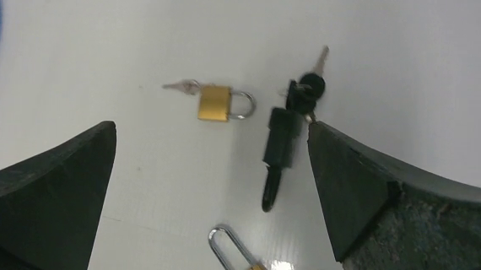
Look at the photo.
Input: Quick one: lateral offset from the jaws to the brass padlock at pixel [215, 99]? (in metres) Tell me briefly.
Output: Should be 0.002 m right.
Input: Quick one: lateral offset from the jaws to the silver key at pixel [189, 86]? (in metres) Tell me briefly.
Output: Should be 0.027 m left.
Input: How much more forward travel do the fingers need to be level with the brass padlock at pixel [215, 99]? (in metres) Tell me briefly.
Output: The brass padlock at pixel [215, 99]: 0.132 m.
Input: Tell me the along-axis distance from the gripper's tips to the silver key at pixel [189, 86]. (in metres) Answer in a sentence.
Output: It's 0.157 m.
